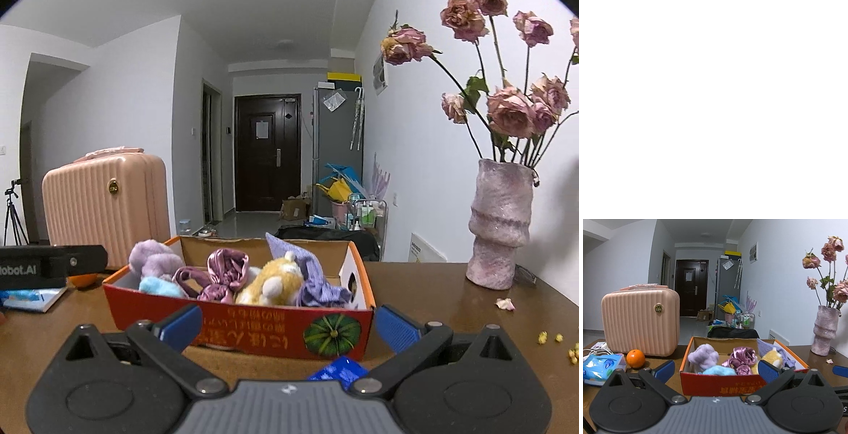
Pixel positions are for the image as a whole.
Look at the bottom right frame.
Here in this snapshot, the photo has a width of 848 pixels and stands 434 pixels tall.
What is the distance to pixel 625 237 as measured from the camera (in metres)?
1.86

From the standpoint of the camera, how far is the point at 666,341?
0.40m

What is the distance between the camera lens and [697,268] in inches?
169.58

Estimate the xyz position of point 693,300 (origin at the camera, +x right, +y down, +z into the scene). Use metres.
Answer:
(-0.792, -0.922, 4.612)

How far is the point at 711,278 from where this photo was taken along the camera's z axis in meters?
4.46

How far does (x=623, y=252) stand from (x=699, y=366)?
3.10m

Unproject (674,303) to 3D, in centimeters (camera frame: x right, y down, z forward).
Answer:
(-13.1, -7.3, 39.5)

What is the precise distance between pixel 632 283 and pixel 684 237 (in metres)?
2.30

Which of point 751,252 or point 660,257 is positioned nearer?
point 751,252

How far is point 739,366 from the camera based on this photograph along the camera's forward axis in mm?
305

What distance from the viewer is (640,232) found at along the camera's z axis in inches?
74.66

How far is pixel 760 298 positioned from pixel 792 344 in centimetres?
97.0

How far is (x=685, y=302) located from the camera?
4.59 meters

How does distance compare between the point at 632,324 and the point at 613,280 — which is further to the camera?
the point at 613,280

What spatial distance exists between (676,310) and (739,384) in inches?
12.06

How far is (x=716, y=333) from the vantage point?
122.8 cm

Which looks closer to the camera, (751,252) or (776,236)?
(776,236)
